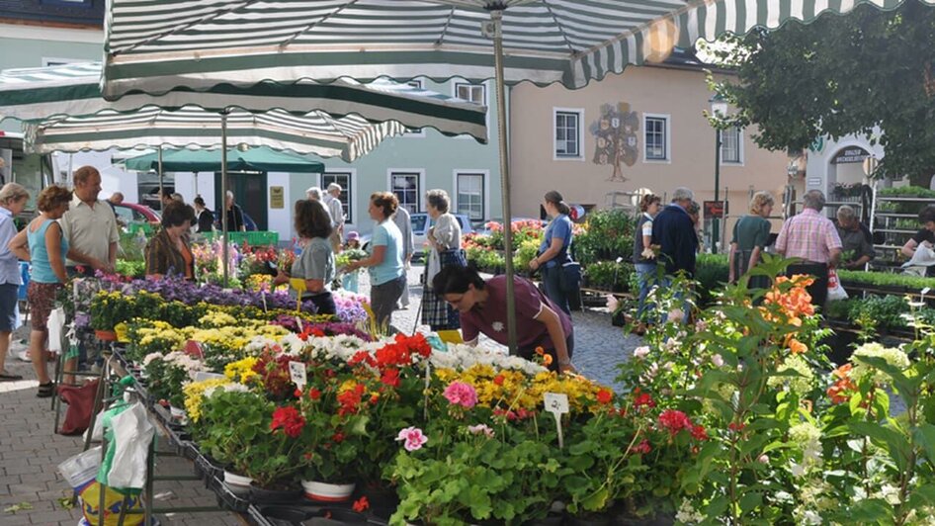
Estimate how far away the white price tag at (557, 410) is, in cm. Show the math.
Edge pixels: (560, 393), (560, 448)
Physical span ≈ 14.3 cm
Span in the image = 448 - 393 = 55 px
Focal length ≈ 990 px
Depth = focal length × physical span / span in the image = 990 × 14.3 / 55 = 257.4 cm
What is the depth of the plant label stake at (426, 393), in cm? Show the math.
Edge pixels: (429, 358), (425, 421)
Physical span ≈ 18.4 cm
Span in the image = √((429 - 425)² + (421 - 358)²) = 63 px
Depth = focal length × physical span / span in the image = 990 × 18.4 / 63 = 289.1 cm
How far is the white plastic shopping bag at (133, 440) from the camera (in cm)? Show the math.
Edge pixels: (136, 401), (131, 488)
Physical span ≈ 33.1 cm
Span in the image = √((136 - 131)² + (488 - 401)²) = 87 px
Depth = focal length × physical span / span in the image = 990 × 33.1 / 87 = 376.7 cm
